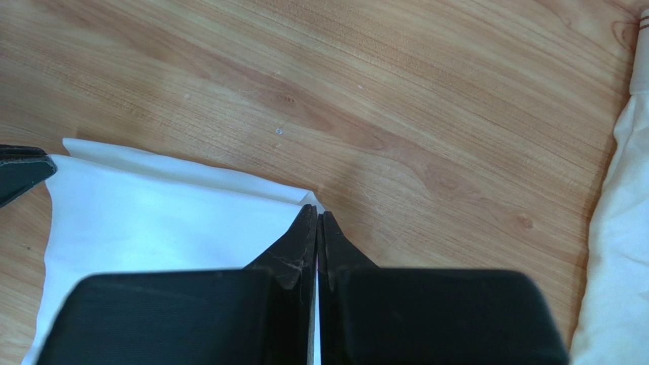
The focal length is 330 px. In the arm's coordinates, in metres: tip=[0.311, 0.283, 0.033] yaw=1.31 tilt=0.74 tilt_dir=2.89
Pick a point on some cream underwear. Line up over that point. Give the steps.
Cream underwear: at (621, 251)
Going straight down, the gripper lands at: (319, 209)
Gap right in the image ≈ 0.147 m
Gap up in the image ≈ -0.020 m
Image right, in the arm's axes = (cos(yaw), sin(yaw)) = (cos(1.31), sin(1.31)) = (0.258, 0.966)
Image up, in the arm's axes = (-sin(yaw), cos(yaw)) = (-0.966, 0.258)
Move = gap right × image right + gap up × image up = 0.147 × (0.258, 0.966) + (-0.020) × (-0.966, 0.258) = (0.057, 0.137) m
New position = tip + move = (0.311, 0.283) + (0.057, 0.137) = (0.368, 0.420) m
Distance to move = √(0.057² + 0.137²) = 0.148 m
Lined up before moving (within 0.02 m)? 0.148 ≥ 0.02, so no
